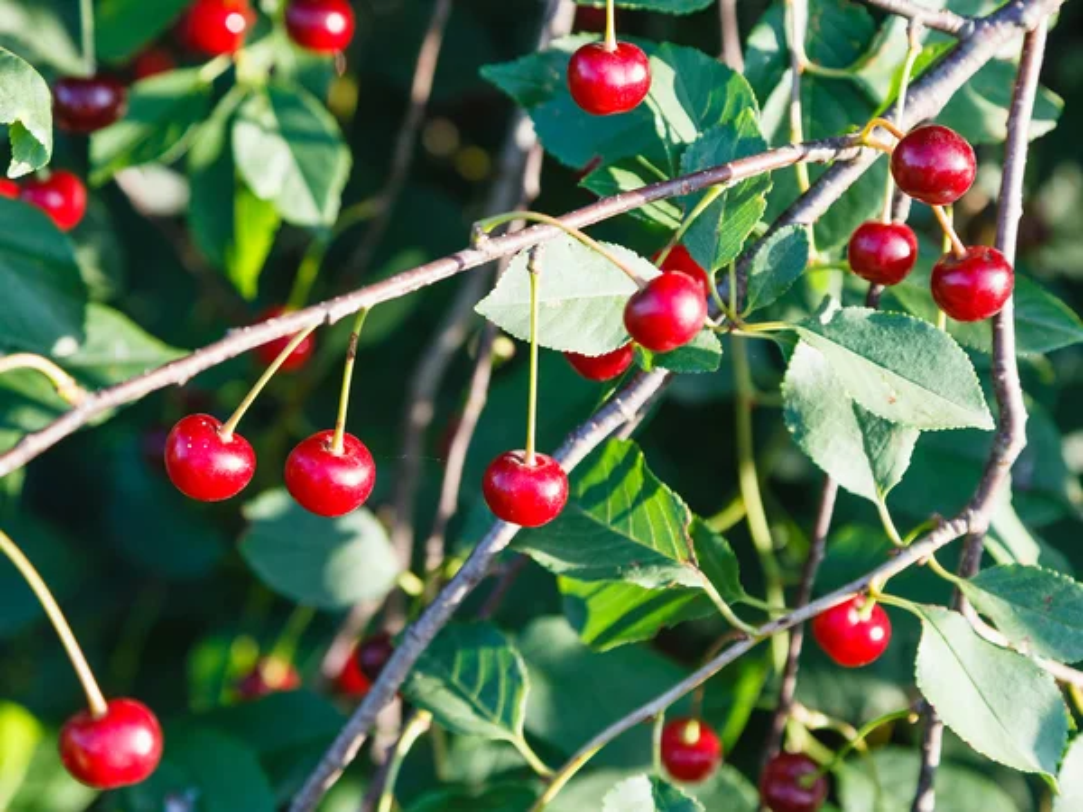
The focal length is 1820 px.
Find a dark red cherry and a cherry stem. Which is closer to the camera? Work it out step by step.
Dark red cherry: pixel (112, 746), depth ≈ 34.6 cm
Cherry stem: pixel (347, 383), depth ≈ 29.1 cm
Depths: 29.1 < 34.6
Answer: cherry stem
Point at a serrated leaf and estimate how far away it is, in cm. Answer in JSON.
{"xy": [899, 369], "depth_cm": 31.5}
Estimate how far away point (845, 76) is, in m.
0.377
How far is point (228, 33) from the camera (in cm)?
46.3
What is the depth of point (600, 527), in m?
0.354
